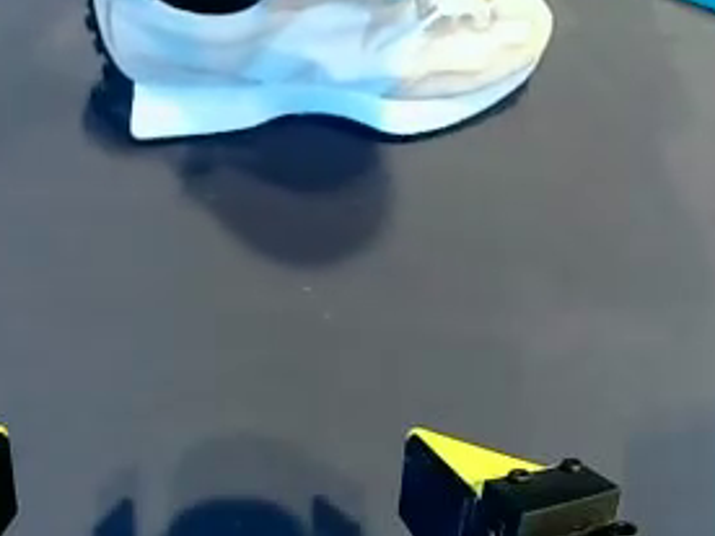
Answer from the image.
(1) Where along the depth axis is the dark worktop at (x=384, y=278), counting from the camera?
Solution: About 29.2 centimeters
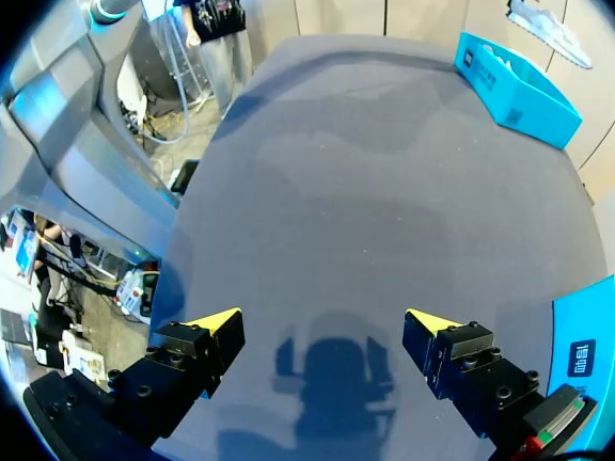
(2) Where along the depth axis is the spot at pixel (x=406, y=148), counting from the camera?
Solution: About 33.5 centimeters
